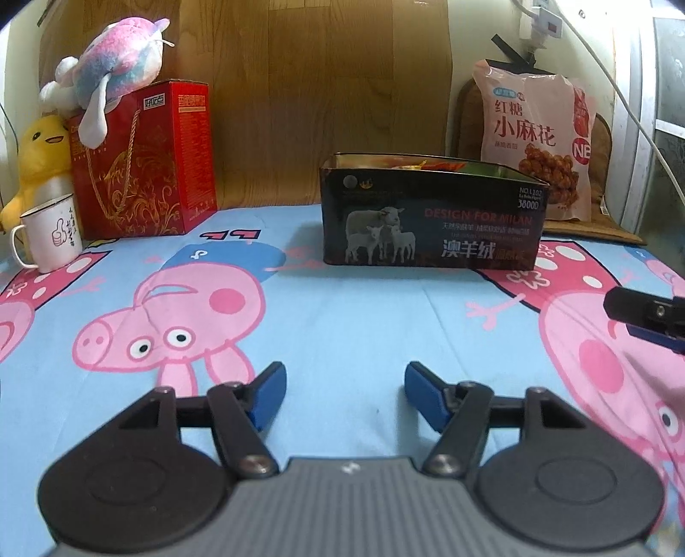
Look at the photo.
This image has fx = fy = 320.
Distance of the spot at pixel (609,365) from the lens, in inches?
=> 6.2
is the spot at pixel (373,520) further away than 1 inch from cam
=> yes
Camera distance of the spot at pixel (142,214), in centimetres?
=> 33.9
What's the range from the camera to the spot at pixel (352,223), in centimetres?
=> 25.1
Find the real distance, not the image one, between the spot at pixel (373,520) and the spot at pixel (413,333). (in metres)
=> 0.154
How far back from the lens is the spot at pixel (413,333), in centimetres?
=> 19.5
